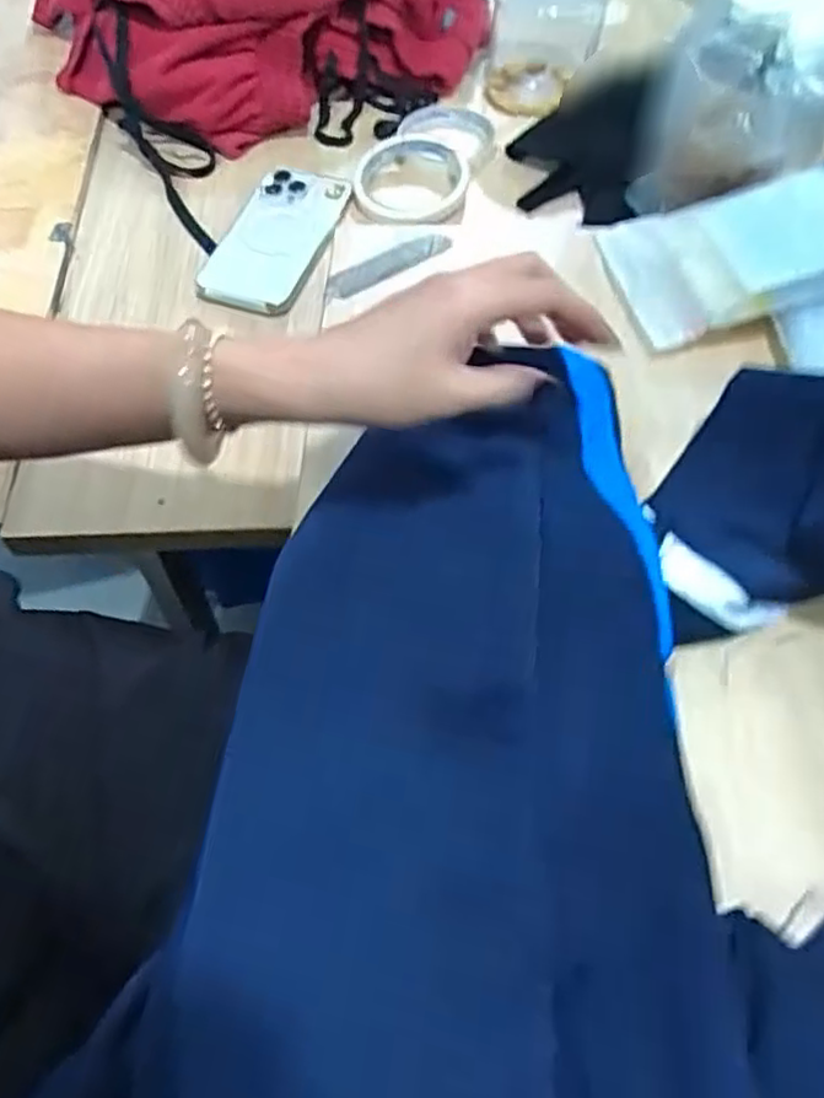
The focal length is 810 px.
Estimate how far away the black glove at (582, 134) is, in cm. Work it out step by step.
Endpoints: (604, 77), (603, 226)
Real span ≈ 12.0 cm
Span in the image = sqrt((604 - 603)^2 + (226 - 77)^2) = 149 px
Depth = focal length * real span / span in the image = 810 * 12.0 / 149 = 65.2 cm
